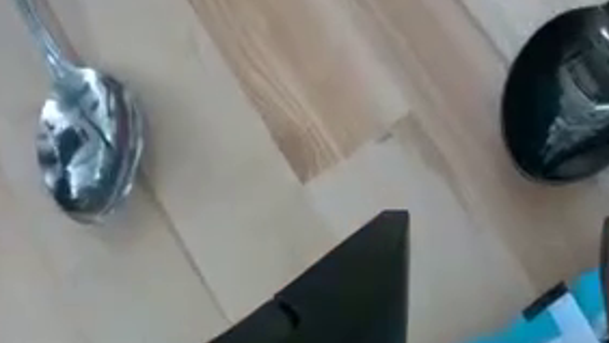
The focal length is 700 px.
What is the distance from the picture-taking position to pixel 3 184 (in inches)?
10.70

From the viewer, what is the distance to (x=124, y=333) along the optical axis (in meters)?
0.250

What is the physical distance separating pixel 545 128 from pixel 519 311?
61 millimetres

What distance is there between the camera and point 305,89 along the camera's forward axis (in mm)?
242

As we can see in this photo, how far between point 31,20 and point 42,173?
57mm

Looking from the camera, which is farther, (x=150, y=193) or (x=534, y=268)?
(x=150, y=193)

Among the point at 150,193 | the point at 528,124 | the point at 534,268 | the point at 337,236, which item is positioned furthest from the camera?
the point at 150,193

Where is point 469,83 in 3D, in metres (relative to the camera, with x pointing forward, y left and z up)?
(0.225, -0.054, 0.029)

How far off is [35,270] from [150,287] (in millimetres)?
42

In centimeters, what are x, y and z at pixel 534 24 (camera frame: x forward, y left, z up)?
(22.1, -7.6, 4.8)

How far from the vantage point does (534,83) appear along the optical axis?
19.3cm

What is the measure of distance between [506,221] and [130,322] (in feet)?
0.420

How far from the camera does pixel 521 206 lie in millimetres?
215

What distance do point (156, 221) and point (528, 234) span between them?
124mm

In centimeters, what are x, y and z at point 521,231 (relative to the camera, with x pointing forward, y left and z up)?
(21.4, -6.8, -1.9)

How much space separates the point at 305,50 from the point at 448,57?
4.9 centimetres

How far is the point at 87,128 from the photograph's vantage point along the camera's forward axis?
23.9cm

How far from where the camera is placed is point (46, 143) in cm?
24.5

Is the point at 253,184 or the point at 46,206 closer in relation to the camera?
the point at 253,184

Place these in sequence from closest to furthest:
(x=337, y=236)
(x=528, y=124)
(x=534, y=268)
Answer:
(x=528, y=124) → (x=534, y=268) → (x=337, y=236)

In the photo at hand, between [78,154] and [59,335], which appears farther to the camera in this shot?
[59,335]

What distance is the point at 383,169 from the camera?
9.07 inches

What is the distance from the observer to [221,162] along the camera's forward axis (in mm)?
248
